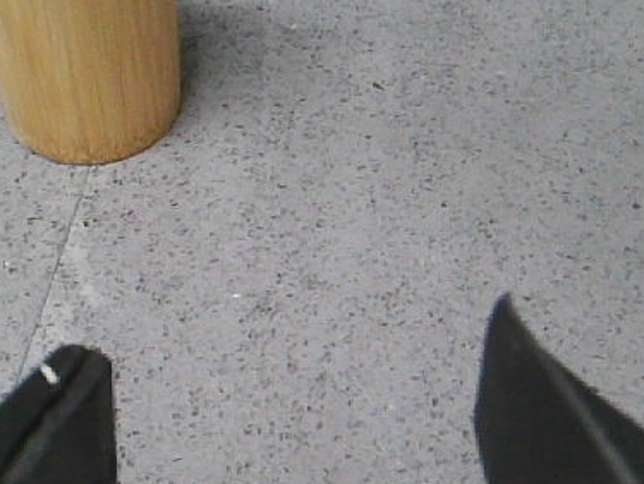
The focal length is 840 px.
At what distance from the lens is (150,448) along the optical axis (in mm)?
296

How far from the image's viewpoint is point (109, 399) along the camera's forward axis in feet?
0.370

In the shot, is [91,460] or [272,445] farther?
[272,445]

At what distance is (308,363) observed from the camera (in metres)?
0.320

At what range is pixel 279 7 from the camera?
1.423 ft

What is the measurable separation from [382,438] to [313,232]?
0.090 m

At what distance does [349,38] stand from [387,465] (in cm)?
21.8

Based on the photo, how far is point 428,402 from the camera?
315 mm

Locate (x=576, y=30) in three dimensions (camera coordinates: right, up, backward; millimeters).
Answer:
(132, 110, -440)

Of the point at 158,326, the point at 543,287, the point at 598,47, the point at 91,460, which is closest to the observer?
the point at 91,460

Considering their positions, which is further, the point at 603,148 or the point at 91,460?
the point at 603,148

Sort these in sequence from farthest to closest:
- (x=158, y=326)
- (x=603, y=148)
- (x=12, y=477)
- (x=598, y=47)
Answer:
1. (x=598, y=47)
2. (x=603, y=148)
3. (x=158, y=326)
4. (x=12, y=477)

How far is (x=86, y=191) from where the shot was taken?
355mm

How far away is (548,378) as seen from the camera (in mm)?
100

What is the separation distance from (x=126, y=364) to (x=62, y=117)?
10.4 centimetres

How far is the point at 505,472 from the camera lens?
10.7cm

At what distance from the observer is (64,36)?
0.301m

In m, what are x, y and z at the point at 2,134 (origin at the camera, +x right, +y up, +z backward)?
(-0.143, 0.048, -0.369)

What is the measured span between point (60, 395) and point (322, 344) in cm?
23.1

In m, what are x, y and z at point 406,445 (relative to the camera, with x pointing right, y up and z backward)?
(0.029, -0.070, -0.305)

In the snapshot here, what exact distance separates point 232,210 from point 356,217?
53mm

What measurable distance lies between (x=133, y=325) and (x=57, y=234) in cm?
5.4

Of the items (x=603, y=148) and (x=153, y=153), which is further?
(x=603, y=148)
